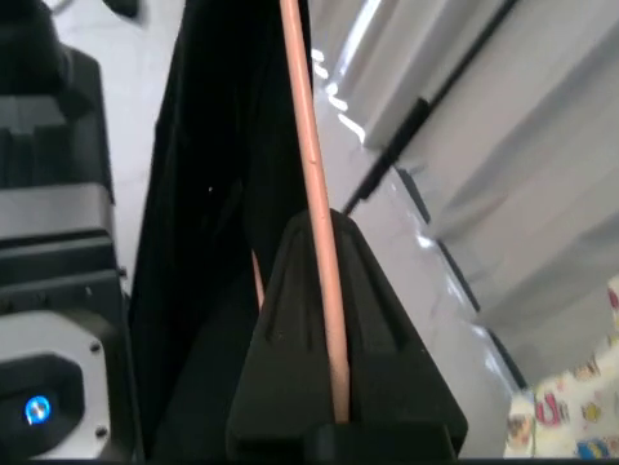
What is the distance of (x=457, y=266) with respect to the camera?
5.520ft

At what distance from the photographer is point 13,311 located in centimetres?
31.2

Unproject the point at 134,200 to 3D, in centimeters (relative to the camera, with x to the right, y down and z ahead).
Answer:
(-56.3, -10.2, 131.2)

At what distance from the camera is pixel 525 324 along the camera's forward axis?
1466 millimetres

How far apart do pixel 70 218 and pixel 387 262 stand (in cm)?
136.1

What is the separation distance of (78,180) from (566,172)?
1408 mm

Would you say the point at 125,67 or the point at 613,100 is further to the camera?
the point at 125,67

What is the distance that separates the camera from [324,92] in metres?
2.12

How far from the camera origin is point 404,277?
1590mm

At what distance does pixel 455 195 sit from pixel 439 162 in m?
0.24

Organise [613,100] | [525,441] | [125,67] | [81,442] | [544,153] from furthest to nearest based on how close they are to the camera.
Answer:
[125,67] > [544,153] > [613,100] > [525,441] > [81,442]

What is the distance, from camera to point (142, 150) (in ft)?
4.74

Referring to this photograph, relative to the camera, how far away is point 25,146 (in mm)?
370

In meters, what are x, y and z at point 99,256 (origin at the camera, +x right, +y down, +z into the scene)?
(-0.181, 0.021, 0.349)

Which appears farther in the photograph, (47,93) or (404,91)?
(404,91)

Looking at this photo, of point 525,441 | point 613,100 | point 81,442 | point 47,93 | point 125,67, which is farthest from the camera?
point 125,67

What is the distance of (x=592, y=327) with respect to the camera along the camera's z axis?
130.8 centimetres

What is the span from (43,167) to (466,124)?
159.5cm

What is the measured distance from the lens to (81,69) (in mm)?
440

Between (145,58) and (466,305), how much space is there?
165.1 cm

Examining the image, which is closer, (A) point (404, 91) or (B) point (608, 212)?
(B) point (608, 212)

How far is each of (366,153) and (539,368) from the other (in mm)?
1095

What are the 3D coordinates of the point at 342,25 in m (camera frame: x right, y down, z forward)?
(0.159, -1.006, 2.035)
